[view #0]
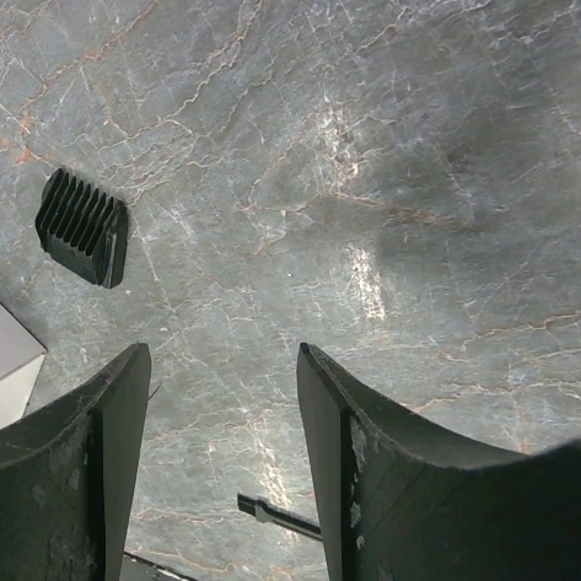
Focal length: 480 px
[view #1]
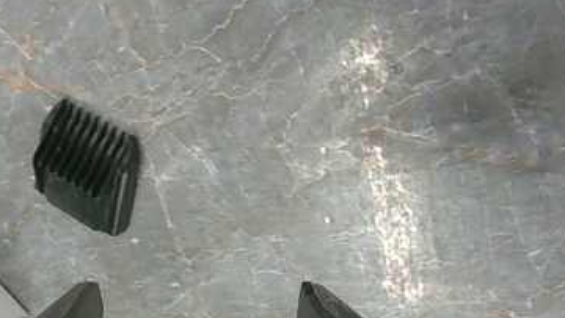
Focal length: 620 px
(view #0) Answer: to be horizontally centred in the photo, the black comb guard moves right.
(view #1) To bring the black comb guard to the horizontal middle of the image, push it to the right.
